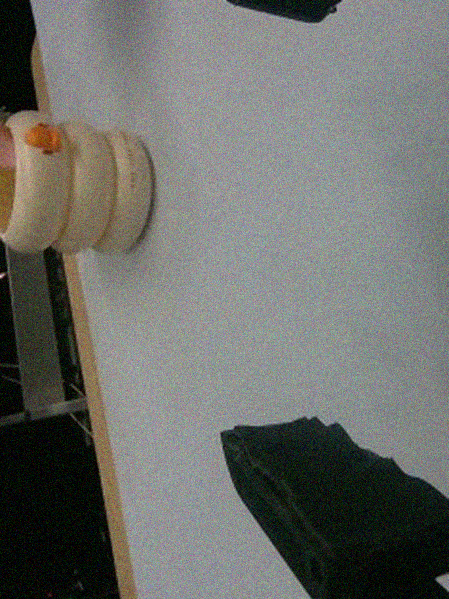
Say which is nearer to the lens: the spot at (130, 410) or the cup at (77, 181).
the cup at (77, 181)
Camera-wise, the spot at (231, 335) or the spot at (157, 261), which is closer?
the spot at (231, 335)
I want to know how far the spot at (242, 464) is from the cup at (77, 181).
0.252 m
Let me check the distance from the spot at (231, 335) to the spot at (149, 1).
0.276 m
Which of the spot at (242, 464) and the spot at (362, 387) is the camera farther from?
the spot at (362, 387)
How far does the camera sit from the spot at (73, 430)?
1.720 m
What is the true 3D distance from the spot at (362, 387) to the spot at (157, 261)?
0.188 m
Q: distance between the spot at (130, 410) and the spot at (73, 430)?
1.511 m
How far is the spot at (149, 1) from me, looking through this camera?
0.311 m
